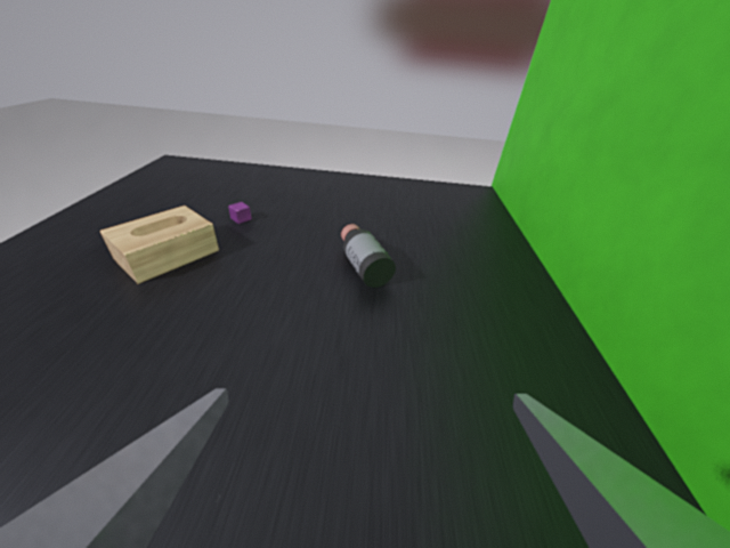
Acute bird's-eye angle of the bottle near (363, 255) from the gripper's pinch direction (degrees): 66
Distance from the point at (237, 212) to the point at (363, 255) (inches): 9.7
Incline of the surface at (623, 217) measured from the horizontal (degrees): 90
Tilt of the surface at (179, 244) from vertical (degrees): 0
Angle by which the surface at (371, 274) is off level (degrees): 89
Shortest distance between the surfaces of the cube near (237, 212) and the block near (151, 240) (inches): 2.5
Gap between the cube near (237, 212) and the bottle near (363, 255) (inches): 6.8
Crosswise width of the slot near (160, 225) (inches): 1.1
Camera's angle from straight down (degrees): 53
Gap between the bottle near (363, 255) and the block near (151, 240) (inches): 7.1
